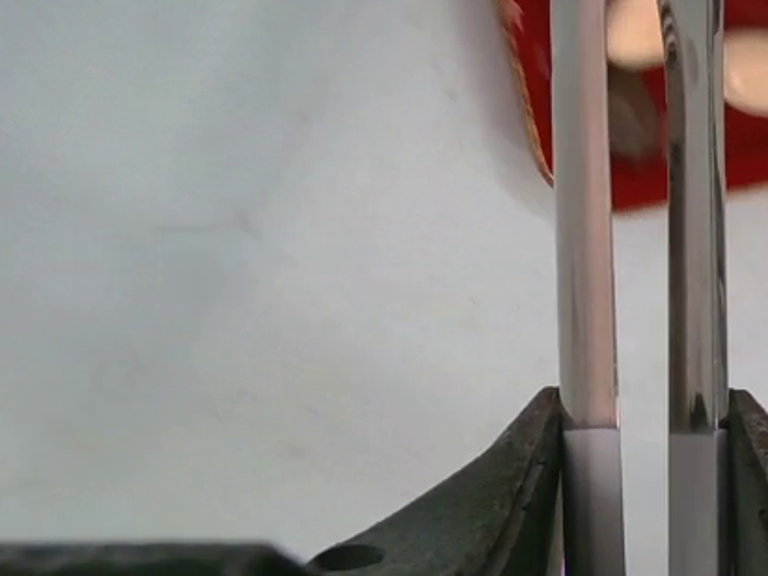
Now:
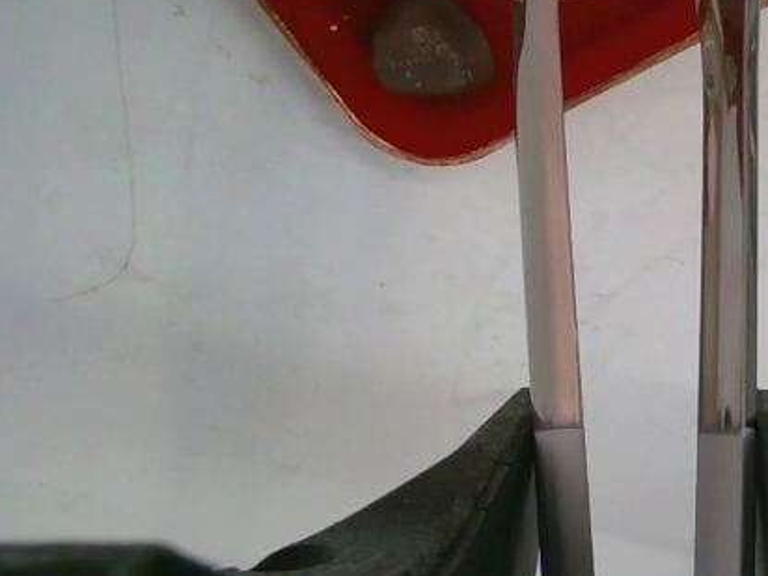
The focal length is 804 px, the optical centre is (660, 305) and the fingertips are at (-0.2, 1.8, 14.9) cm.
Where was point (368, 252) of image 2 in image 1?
[473, 268]
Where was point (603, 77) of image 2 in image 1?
[756, 180]
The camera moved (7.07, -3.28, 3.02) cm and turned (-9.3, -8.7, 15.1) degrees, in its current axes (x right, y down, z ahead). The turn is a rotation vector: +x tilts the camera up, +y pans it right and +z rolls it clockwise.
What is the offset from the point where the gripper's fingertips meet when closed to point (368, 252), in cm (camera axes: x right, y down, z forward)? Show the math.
Match in image 1: (473, 268)
Lens distortion: small
With the camera's turn undone = (473, 268) rotated by (9.3, 8.7, -15.1) degrees = (575, 173)
Disparity in x = 575 − 368 = 207 px
Pixels from centre = 575 − 660 = -85 px
Depth = (focal length × move right − pixels from centre × move ahead) / disparity = (804 × 7.07 − (-85) × 3.02) / 207 = (5684.28 − (-256.7)) / 207 = 5940.98 / 207 = 28.7 cm
Right of the camera = (x − centre x) × depth / focal length = (368 − 660) × 28.7 / 804 = -10.4 cm
Down from the camera = (y − centre y) × depth / focal length = (252 − 305) × 28.7 / 804 = -1.9 cm
From the fingertips = (right, down, depth) − fingertips = (-10.4, -1.9, 28.7) − (-0.2, 1.8, 14.9) = (-10.2, -3.7, 13.8) cm
If I closed now, would that point be between the fingertips? no
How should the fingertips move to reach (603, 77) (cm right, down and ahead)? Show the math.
Match in image 1: (756, 180)
Lens distortion: small
With the camera's turn undone = (756, 180) rotated by (9.3, 8.7, -15.1) degrees = (832, -2)
Disparity in x = 832 − 603 = 229 px
Pixels from centre = 832 − 660 = 172 px
Depth = (focal length × move right − pixels from centre × move ahead) / disparity = (804 × 7.07 − 172 × 3.02) / 229 = (5684.28 − 519.44) / 229 = 5164.84 / 229 = 22.6 cm
Right of the camera = (x − centre x) × depth / focal length = (603 − 660) × 22.6 / 804 = -1.6 cm
Down from the camera = (y − centre y) × depth / focal length = (77 − 305) × 22.6 / 804 = -6.4 cm
From the fingertips = (right, down, depth) − fingertips = (-1.6, -6.4, 22.6) − (-0.2, 1.8, 14.9) = (-1.4, -8.2, 7.7) cm
If I closed now, would that point be between the fingertips? no
